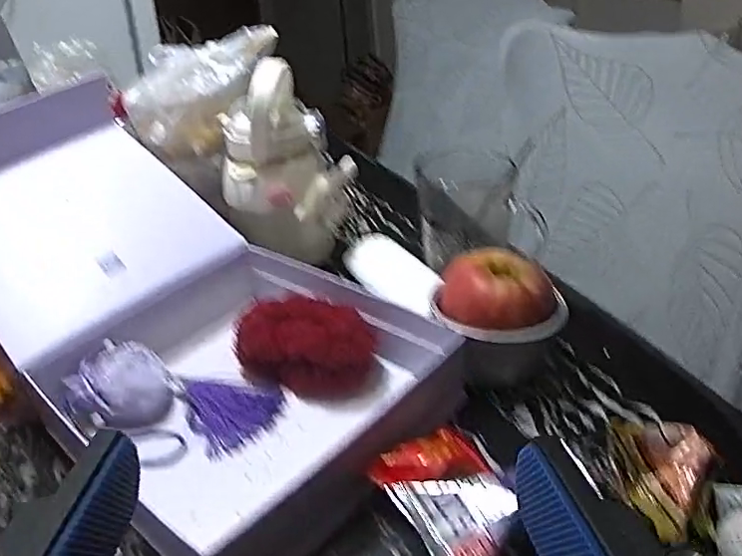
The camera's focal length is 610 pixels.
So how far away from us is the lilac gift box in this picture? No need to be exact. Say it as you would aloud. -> Four hundred eighty-seven millimetres
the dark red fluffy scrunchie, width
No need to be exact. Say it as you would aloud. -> Sixty-eight millimetres
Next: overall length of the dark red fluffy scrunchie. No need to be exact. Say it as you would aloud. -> One hundred three millimetres
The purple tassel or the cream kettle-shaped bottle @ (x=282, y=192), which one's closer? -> The purple tassel
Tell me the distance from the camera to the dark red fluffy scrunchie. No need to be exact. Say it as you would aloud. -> Four hundred twelve millimetres
